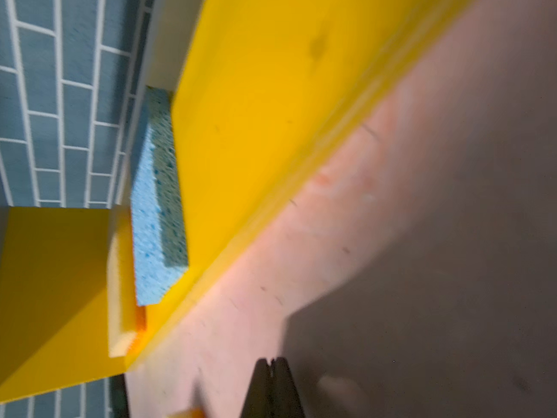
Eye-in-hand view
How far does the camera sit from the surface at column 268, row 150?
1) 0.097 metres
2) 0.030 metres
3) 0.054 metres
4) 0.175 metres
1

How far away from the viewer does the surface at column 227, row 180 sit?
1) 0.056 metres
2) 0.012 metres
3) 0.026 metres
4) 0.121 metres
4

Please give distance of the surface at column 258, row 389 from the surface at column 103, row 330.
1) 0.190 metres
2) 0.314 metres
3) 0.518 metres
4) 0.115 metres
2

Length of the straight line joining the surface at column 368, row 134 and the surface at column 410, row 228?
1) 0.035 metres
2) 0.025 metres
2

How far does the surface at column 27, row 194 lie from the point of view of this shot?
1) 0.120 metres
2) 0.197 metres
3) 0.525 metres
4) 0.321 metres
3

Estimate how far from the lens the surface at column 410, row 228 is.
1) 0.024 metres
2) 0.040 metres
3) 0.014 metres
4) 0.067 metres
4

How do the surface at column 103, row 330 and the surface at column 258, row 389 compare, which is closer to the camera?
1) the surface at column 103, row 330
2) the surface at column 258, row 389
2

